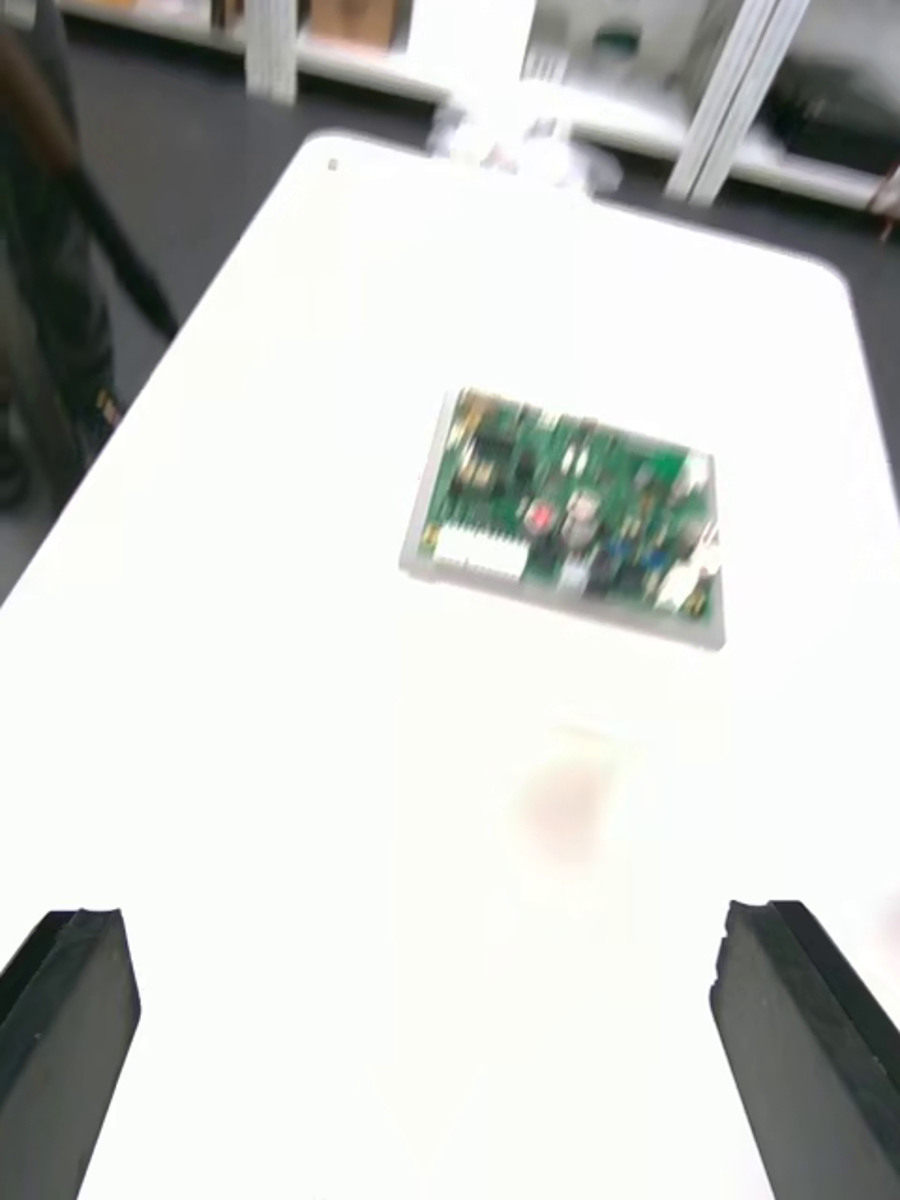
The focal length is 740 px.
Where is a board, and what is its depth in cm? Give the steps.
Position in the image: (595, 518)
Edges: (426, 472), (719, 552)
Span in pixels = √((719 − 426)² + (552 − 472)²) = 304 px
Actual span ≈ 18.7 cm
Depth = focal length × actual span ÷ span in pixels = 740 × 18.7 ÷ 304 = 45.5 cm
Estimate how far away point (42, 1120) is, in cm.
7.6
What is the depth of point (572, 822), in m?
0.497
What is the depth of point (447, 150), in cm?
234.7
